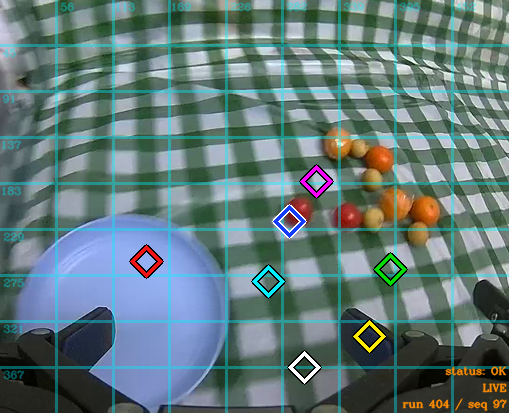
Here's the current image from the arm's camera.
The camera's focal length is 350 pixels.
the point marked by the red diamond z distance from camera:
33 cm
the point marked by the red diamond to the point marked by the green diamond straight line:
26 cm
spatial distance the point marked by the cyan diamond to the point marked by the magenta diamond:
15 cm
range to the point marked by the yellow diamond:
11 cm
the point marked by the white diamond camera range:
29 cm
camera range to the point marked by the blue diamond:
38 cm
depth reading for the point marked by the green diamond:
36 cm
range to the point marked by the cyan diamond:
34 cm
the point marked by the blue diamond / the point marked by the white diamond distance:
16 cm
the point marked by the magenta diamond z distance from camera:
43 cm
